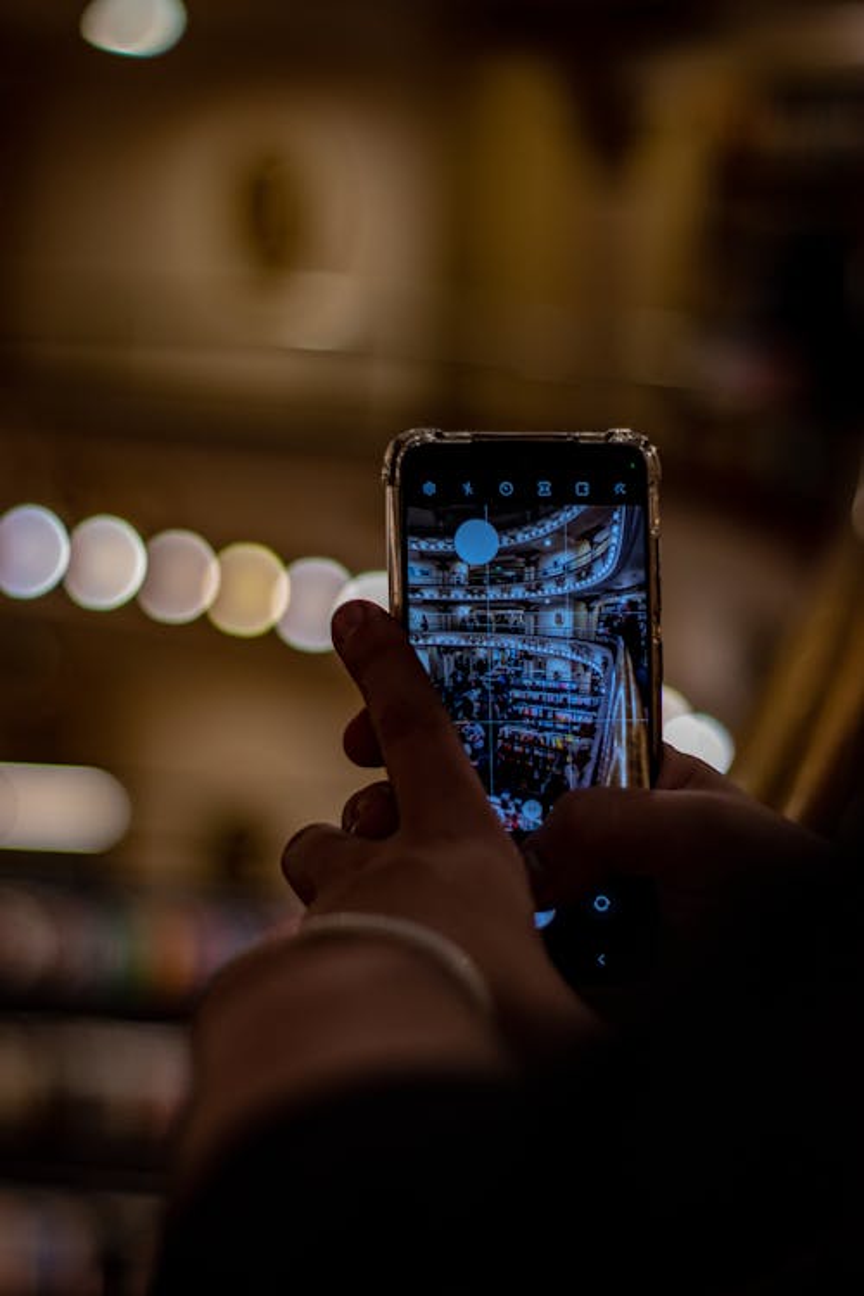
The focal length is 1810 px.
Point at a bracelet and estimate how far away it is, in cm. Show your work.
Location: (406, 939)
Edge pixels: (306, 918), (488, 985)
Size in pixels = √((488 − 306)² + (985 − 918)²) = 194 px
Physical size ≈ 5.8 cm
Distance from the camera = focal length × physical size ÷ size in pixels = 1810 × 5.8 ÷ 194 = 54.1 cm
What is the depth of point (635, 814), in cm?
71.7
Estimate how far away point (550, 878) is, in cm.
73.2
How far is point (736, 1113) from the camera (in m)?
0.474
